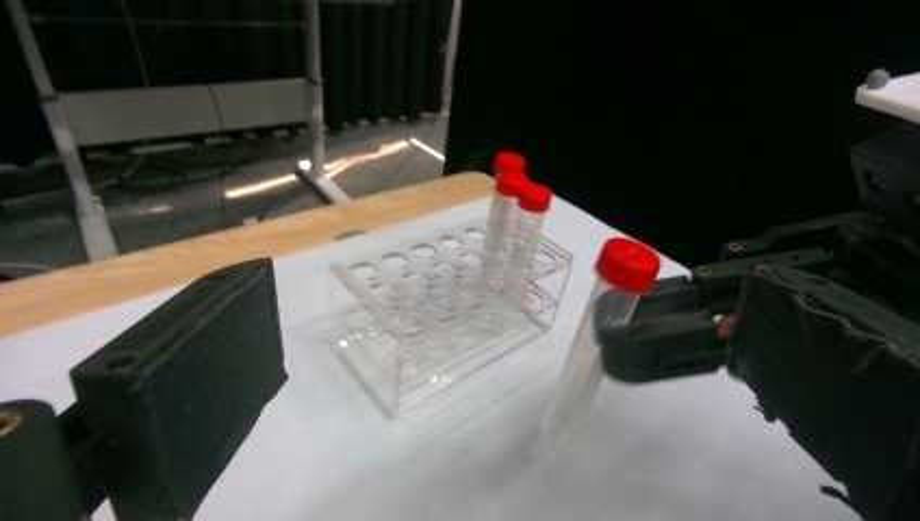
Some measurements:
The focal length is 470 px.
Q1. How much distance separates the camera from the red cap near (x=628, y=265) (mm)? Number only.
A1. 159

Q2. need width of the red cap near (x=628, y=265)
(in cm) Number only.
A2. 2.0

